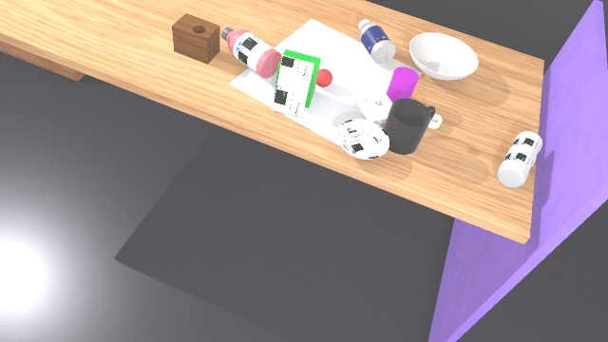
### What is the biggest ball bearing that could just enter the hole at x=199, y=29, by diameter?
2.9 centimetres.

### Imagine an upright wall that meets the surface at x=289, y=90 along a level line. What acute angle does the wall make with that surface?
19 degrees.

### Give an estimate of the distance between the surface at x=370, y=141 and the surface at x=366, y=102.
11.0 centimetres.

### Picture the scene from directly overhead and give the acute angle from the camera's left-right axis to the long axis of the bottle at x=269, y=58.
42 degrees.

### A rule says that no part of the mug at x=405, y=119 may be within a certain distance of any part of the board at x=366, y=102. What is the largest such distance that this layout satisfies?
1.2 centimetres.

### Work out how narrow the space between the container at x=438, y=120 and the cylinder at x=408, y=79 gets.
5.6 centimetres.

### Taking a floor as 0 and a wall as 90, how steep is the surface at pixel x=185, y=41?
90 degrees.

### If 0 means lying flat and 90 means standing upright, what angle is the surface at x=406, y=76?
0 degrees.

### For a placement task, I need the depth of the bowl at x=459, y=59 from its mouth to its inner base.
4.7 centimetres.

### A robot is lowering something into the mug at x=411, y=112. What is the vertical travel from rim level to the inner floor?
7.5 centimetres.

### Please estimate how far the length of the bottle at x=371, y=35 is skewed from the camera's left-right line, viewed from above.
70 degrees.

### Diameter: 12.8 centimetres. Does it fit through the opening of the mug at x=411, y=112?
No.

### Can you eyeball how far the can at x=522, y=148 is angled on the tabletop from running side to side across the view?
56 degrees.

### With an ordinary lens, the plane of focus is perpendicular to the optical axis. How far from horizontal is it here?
40 degrees.

